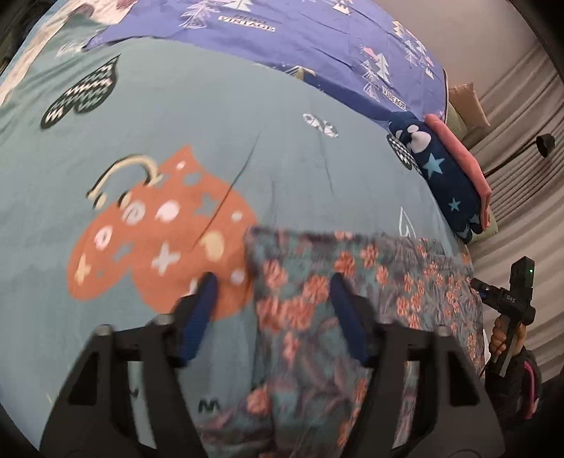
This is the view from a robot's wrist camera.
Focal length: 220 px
Prompt: What's the camera depth reading for the teal bed sheet at x=212, y=123 in millimeters? Answer in JSON.
Response: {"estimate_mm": 184}

Prompt: What's the camera depth reading for the small floral garment at x=405, y=282 in millimeters? Answer in JSON.
Response: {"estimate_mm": 166}

Prompt: What's the camera depth reading for the surface at x=161, y=180 in millimeters? Answer in JSON.
Response: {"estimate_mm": 147}

